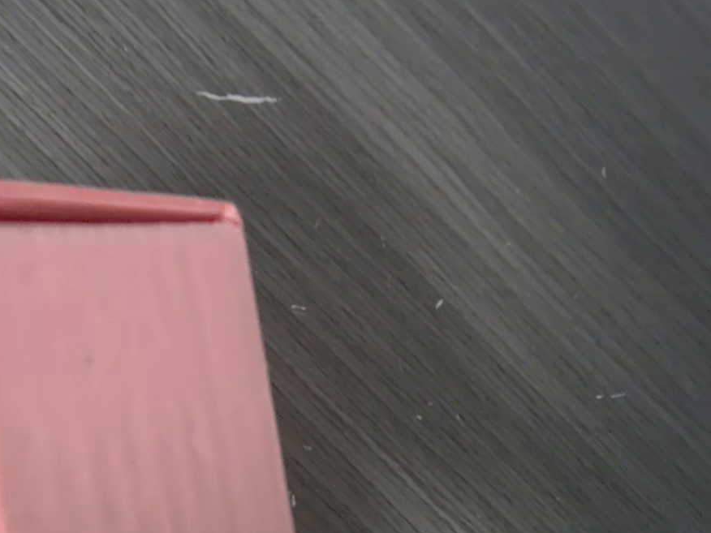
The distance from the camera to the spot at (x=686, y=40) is 8 in.
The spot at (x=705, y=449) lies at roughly 7 in from the camera.
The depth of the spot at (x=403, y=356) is 7 in.
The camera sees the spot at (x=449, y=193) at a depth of 7 in.
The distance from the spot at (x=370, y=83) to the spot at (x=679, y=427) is 5 in.
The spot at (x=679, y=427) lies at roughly 7 in from the camera.
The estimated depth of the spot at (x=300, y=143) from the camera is 7 in.
